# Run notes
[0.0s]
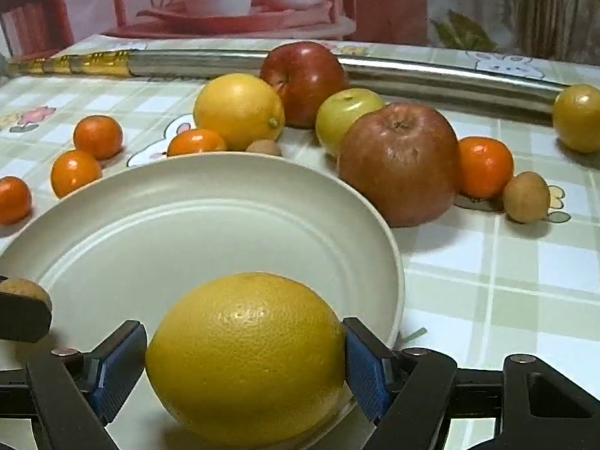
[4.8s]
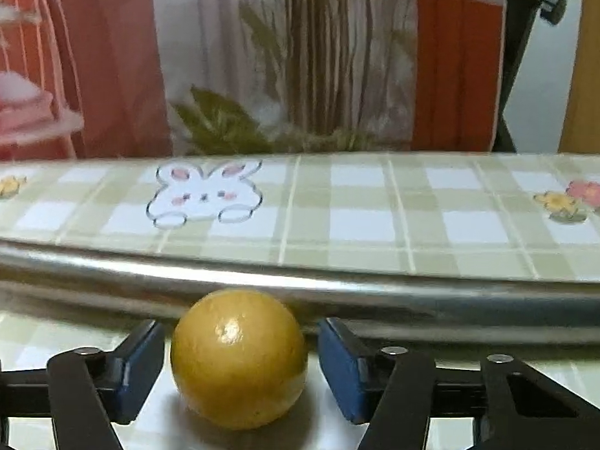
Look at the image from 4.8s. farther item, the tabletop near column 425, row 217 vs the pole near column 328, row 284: The tabletop.
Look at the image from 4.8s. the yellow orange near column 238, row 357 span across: 4 cm.
